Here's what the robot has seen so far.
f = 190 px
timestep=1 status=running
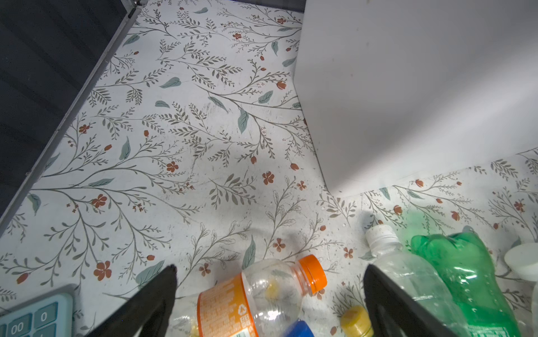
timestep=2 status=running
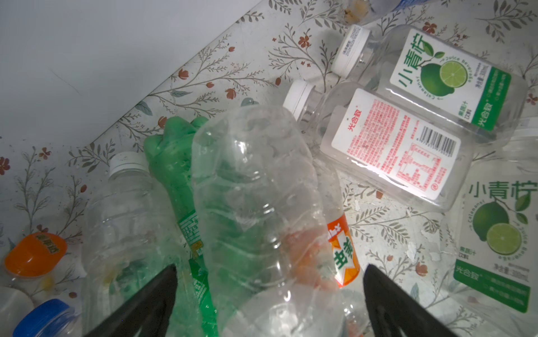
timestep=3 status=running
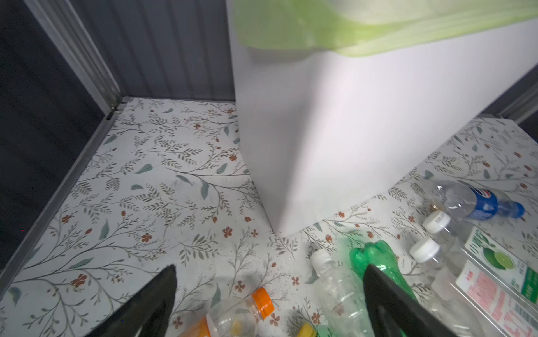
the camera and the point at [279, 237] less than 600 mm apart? yes
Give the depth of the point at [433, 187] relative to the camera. Close to 408 mm.
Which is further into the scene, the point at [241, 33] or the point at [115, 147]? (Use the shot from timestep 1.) The point at [241, 33], by depth.
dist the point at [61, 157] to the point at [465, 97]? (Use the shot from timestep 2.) It comes to 389 mm.
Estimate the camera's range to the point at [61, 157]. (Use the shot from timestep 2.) Roughly 199 mm.
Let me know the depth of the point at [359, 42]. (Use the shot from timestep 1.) Its depth is about 137 mm.
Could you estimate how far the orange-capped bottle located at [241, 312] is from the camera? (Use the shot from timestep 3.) Close to 221 mm.
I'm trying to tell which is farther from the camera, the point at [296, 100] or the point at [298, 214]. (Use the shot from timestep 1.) It would be the point at [296, 100].
